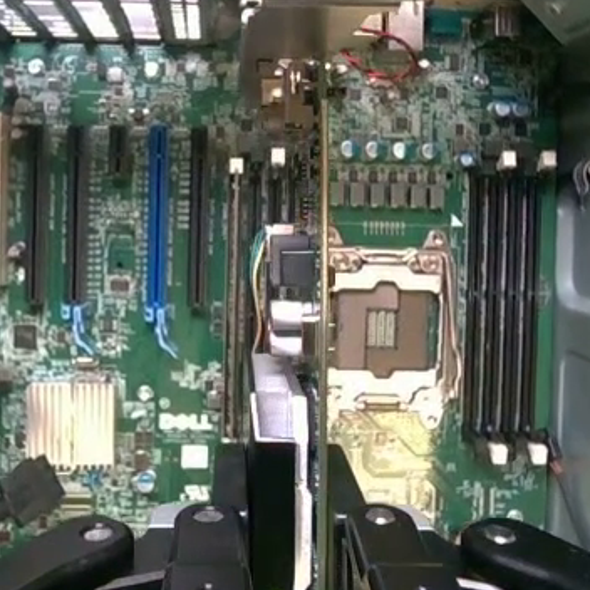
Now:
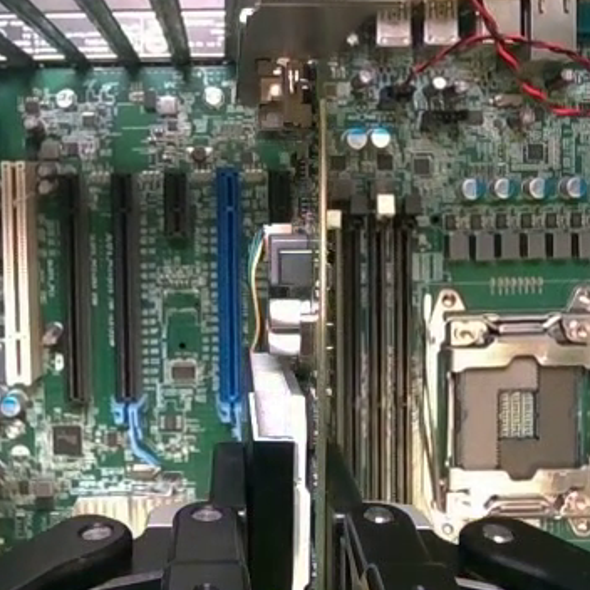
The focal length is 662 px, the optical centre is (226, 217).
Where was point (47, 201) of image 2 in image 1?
[18, 146]
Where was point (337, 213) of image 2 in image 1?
[240, 161]
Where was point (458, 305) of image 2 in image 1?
[337, 240]
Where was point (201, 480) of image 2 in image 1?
[131, 373]
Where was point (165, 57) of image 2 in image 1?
[114, 38]
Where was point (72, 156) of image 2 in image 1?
[39, 112]
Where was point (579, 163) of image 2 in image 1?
[435, 134]
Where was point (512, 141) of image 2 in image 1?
[383, 114]
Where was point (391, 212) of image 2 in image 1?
[281, 162]
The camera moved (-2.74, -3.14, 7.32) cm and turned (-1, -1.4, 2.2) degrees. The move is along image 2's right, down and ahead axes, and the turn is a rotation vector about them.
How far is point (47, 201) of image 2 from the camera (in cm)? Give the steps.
Match in image 1: (18, 146)
Lens distortion: small
With the camera's turn undone = (18, 146) rotated by (1, 1.4, -2.2) degrees = (32, 143)
Parallax in y = 143 − 201 = -58 px
Pixels from centre = 143 − 217 = -74 px
Depth = (focal length × move down − pixels from centre × move ahead) ÷ parallax = (662 × (-3.14) − (-74) × 7.32) ÷ (-58) = (-2078.68 − (-541.68)) ÷ (-58) = -1537 ÷ (-58) = 26.5 cm
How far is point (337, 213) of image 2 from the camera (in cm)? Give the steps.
Match in image 1: (240, 161)
Lens distortion: small
With the camera's turn undone = (240, 161) rotated by (1, 1.4, -2.2) degrees = (254, 148)
Parallax in x = 254 − 337 = -83 px
Pixels from centre = 254 − 226 = 28 px
Depth = (focal length × move right − pixels from centre × move ahead) ÷ parallax = (662 × (-2.74) − 28 × 7.32) ÷ (-83) = (-1813.88 − 204.96) ÷ (-83) = -2018.84 ÷ (-83) = 24.3 cm
